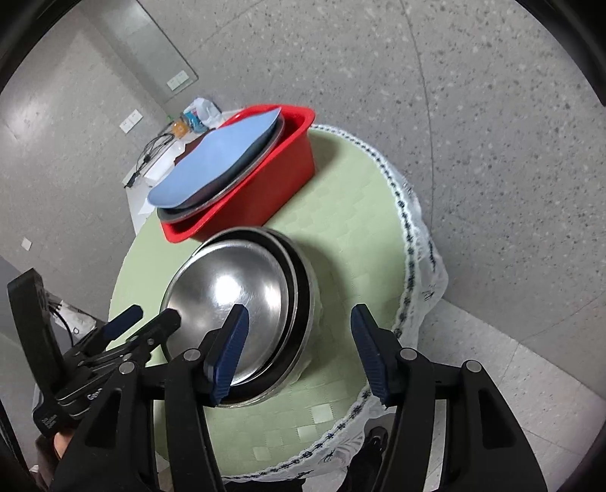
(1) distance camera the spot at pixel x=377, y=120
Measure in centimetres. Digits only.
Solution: 42.8
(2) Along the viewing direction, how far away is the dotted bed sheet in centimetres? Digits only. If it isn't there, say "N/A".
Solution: N/A
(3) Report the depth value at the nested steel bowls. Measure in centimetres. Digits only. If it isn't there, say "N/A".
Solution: 16.0
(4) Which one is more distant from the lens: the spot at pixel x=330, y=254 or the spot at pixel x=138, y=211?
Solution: spot at pixel x=138, y=211
